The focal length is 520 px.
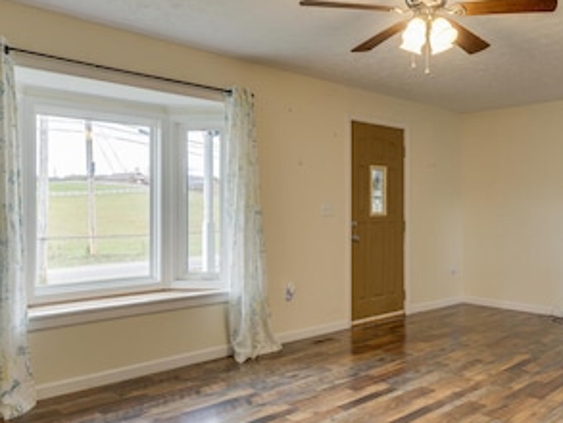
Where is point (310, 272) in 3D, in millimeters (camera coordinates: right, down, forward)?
(321, 581, 5003)

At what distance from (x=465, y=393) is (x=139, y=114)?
3.36 metres

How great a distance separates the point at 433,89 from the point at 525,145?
1457 millimetres

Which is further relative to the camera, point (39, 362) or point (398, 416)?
point (39, 362)

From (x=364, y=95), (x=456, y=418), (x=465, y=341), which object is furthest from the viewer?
(x=364, y=95)

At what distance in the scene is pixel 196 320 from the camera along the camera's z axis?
438 cm

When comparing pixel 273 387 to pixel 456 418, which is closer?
pixel 456 418

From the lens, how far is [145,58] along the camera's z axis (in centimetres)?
414

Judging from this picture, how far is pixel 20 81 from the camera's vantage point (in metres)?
4.06

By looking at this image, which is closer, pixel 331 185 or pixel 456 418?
pixel 456 418

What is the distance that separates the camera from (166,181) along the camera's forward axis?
473 centimetres

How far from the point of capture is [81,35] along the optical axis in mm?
3895

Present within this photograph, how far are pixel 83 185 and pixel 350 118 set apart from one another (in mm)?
2446

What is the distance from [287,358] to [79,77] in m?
2.53

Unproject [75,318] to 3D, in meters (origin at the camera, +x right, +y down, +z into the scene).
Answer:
(-1.30, 0.72, 3.89)

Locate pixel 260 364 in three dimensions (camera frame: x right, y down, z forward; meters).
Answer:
(-0.12, 1.20, 4.20)

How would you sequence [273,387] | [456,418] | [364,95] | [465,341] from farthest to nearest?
[364,95] > [465,341] > [273,387] > [456,418]

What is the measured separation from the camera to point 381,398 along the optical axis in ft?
10.6

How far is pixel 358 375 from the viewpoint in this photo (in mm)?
3719

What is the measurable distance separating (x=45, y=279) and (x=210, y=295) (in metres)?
1.14

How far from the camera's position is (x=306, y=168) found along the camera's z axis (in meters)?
4.97

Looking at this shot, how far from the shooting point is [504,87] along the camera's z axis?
4.84 meters

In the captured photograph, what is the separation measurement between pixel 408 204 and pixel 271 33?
2797 millimetres
